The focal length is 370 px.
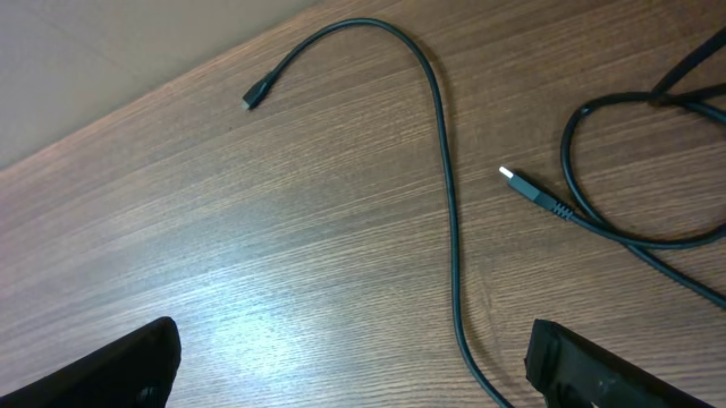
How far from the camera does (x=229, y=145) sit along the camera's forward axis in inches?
14.15

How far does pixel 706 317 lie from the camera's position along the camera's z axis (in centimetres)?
20.3

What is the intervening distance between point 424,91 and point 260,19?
0.649 feet

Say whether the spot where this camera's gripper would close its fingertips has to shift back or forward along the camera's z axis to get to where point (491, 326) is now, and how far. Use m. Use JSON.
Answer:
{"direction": "forward", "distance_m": 0.144}

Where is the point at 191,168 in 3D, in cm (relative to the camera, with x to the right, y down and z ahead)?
(-17.0, -3.5, 37.1)

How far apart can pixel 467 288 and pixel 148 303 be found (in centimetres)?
29.4

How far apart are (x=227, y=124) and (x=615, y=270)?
1.132ft

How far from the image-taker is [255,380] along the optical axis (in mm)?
289

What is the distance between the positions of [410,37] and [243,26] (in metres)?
0.180

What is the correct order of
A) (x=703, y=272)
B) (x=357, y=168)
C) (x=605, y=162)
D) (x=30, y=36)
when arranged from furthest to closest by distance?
(x=30, y=36) → (x=357, y=168) → (x=605, y=162) → (x=703, y=272)

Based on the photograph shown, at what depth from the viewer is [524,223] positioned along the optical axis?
0.247m

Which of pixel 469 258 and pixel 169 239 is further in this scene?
pixel 169 239

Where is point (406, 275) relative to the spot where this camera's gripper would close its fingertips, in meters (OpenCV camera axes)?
(0.035, 0.018, 0.172)

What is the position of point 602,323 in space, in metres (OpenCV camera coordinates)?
(0.146, 0.072, 0.218)

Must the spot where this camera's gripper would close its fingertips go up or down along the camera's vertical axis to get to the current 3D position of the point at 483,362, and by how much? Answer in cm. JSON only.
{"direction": "down", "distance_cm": 6.8}

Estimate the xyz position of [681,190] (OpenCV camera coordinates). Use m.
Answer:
(0.195, -0.007, 0.221)

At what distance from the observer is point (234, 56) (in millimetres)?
388

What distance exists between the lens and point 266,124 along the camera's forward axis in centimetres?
35.0

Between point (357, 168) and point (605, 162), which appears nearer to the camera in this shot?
point (605, 162)

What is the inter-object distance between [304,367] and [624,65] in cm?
31.4

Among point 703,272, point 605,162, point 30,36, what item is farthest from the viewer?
point 30,36

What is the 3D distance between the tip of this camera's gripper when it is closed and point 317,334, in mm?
199

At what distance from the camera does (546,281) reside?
23.5cm

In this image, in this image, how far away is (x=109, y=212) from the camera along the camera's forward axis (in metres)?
0.399

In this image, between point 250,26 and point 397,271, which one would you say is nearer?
point 397,271

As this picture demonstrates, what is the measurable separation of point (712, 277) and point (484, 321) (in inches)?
5.02

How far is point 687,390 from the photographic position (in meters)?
0.198
